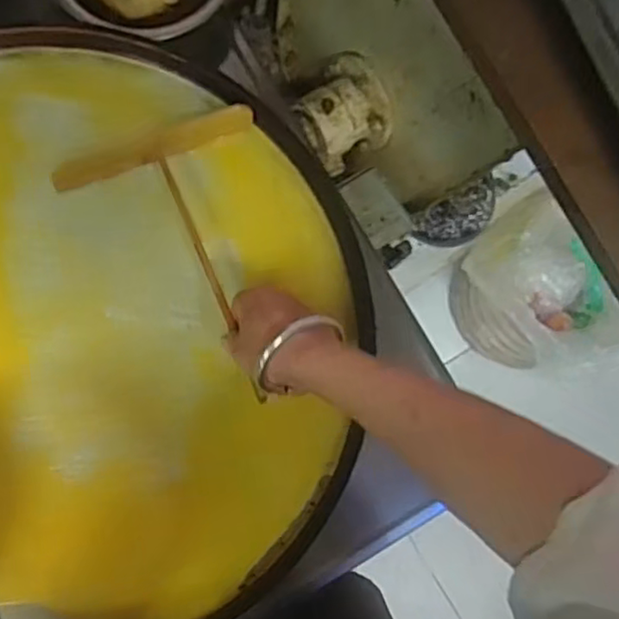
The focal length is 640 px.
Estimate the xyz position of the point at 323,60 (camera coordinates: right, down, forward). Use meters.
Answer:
(0.009, -0.291, 0.822)

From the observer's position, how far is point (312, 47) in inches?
32.36

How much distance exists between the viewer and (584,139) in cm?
54.6

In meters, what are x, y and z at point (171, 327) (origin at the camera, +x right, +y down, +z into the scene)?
(-0.122, 0.017, 0.546)

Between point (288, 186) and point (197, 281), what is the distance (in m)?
0.114

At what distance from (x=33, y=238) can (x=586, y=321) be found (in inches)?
45.36

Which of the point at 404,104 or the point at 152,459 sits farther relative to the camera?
the point at 404,104

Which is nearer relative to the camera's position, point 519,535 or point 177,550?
point 519,535

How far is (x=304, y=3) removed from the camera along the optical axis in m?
0.802

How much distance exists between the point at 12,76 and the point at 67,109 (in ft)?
0.195

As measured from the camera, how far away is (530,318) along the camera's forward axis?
118.8 centimetres

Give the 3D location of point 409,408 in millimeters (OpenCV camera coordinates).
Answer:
(54, 58, 366)

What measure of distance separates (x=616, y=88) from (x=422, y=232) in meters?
0.496

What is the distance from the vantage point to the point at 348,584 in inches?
29.02

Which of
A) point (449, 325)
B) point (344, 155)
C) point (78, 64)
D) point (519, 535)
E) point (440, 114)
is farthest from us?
point (449, 325)

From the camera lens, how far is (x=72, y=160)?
54.3 centimetres

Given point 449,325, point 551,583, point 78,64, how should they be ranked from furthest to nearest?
point 449,325, point 78,64, point 551,583

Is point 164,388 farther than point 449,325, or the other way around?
point 449,325

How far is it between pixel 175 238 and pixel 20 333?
0.156 metres

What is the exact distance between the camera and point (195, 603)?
492 mm

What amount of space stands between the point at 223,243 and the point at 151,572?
0.288 m

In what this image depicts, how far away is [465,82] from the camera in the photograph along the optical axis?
753 mm

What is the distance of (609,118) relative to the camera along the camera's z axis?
543mm
